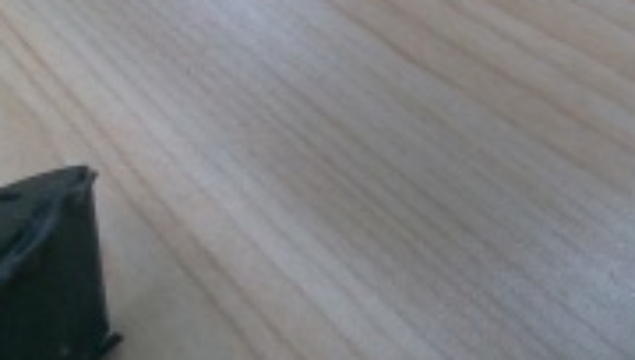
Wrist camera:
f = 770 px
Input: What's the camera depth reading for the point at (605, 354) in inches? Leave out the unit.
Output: 3.8
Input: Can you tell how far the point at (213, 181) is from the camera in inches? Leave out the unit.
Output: 4.4
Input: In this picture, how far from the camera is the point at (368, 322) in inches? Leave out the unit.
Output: 4.0
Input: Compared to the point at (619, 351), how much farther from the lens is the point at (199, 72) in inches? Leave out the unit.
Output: 0.9
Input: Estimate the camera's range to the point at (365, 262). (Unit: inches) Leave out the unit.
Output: 4.1
